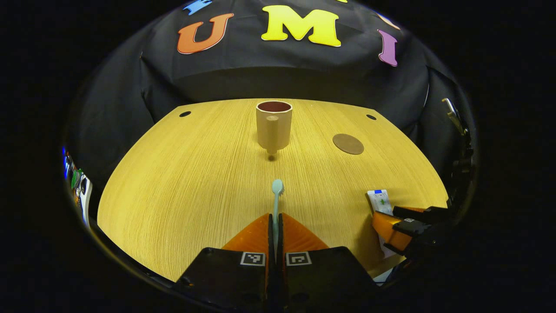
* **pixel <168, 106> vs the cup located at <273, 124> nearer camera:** cup located at <273, 124>
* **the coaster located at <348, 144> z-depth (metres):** 0.31
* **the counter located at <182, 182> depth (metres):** 0.20
